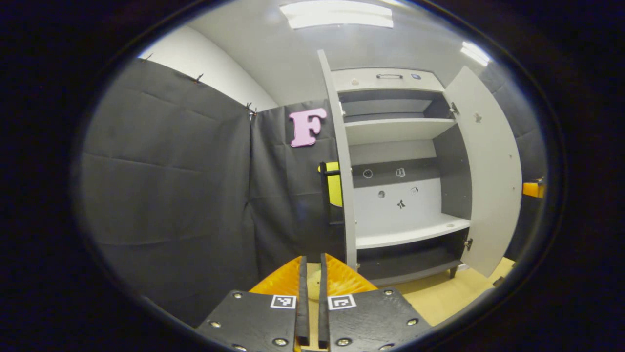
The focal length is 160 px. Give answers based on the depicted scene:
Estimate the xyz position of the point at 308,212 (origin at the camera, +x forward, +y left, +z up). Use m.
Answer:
(0.972, 0.024, -0.247)

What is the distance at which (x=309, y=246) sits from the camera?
3.149 feet

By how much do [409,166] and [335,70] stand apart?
590 millimetres

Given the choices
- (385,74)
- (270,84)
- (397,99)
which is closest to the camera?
(385,74)

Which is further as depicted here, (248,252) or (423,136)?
(248,252)

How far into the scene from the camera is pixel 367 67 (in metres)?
0.42

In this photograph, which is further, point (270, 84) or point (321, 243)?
point (270, 84)

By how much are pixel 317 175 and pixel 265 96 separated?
6.231 ft

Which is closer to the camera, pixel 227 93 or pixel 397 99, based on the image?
pixel 397 99

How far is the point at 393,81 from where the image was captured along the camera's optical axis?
39.6 centimetres

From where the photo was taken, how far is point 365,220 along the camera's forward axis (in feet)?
2.22

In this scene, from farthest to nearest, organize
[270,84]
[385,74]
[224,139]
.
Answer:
1. [270,84]
2. [224,139]
3. [385,74]

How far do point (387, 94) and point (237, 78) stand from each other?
178.1 cm

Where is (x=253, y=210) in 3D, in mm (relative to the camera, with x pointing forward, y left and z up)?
(1004, 403, -252)

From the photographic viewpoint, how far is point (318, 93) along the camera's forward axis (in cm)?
226.9

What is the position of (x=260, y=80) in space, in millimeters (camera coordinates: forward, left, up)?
(1821, 775, 1668)

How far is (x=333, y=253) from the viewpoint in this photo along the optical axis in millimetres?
934

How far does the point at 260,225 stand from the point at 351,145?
2.702 feet

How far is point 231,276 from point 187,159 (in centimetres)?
78.1

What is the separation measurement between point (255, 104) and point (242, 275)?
2.08 meters

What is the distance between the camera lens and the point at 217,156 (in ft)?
2.56

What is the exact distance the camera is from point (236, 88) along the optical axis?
1.35 m

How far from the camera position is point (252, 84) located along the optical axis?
168.1 centimetres
